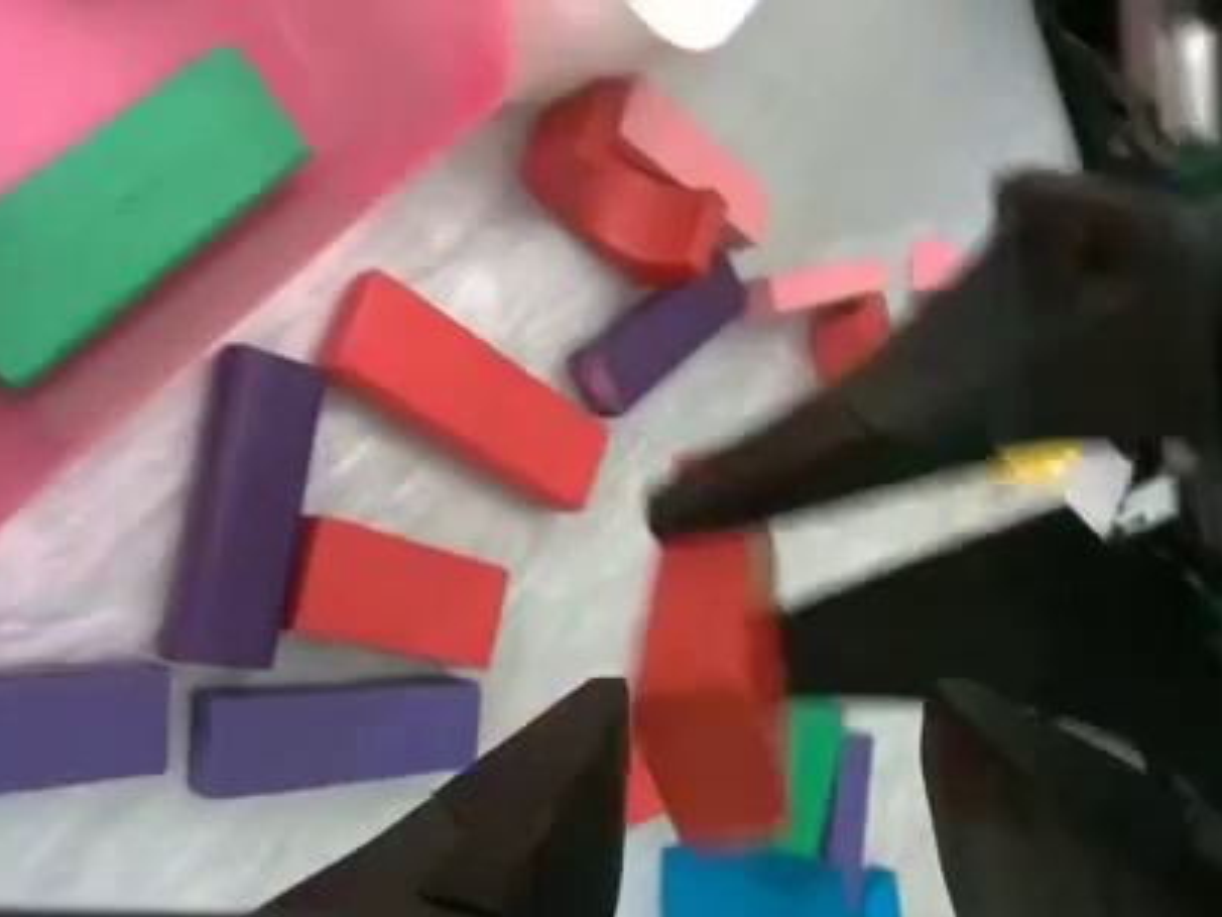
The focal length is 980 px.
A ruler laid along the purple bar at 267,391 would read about 7 centimeters.
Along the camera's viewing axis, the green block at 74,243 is 20 centimeters out.
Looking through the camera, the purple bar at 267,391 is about 23 centimeters away.
